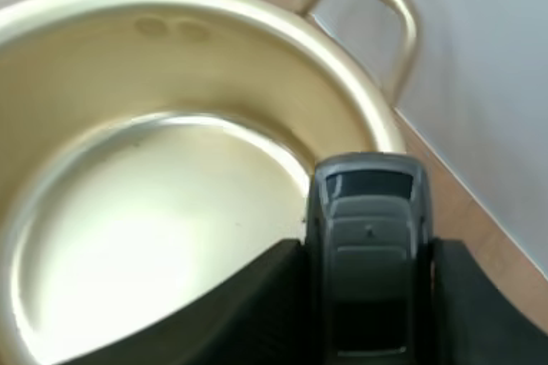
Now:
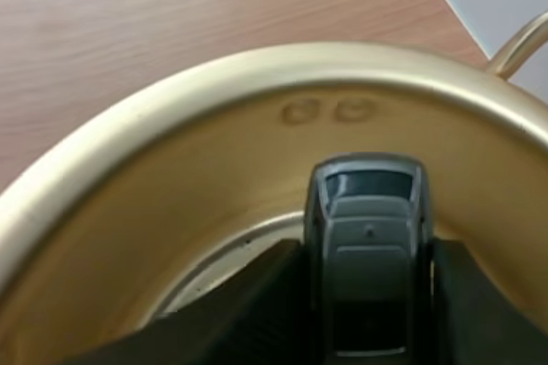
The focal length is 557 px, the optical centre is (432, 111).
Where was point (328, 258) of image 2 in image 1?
on the gripper
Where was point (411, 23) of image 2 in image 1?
out of view
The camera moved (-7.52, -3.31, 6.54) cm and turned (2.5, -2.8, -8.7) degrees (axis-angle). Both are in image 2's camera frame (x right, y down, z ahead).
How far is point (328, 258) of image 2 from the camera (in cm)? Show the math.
Same point in image 1: it moves with the camera, so can't triangulate
Depth ≈ 10.2 cm
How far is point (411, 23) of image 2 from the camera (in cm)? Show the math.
Same point in image 1: out of view, so can't triangulate
Depth ≈ 25.2 cm
